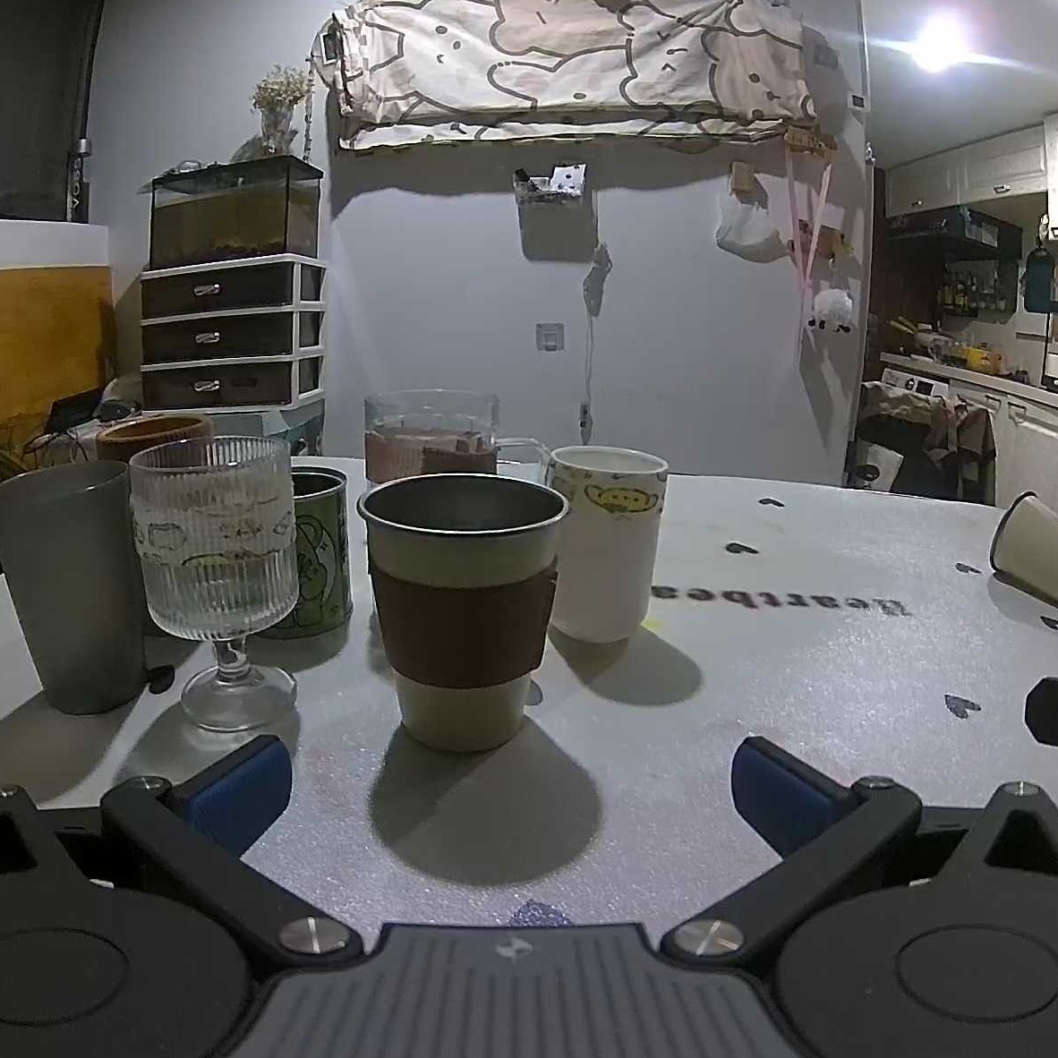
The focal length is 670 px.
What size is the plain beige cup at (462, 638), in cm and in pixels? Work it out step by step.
Actual span ~ 12.4 cm
Endpoints: (462, 473), (462, 751)
Span in the image = 751 - 473 = 278 px
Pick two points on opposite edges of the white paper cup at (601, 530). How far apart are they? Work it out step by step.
Actual span ~ 11.3 cm
Endpoints: (589, 642), (611, 447)
Span in the image = sqrt((611 - 589)**2 + (642 - 447)**2) = 196 px
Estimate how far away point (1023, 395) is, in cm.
183.9
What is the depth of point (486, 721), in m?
0.279
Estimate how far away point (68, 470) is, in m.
0.292
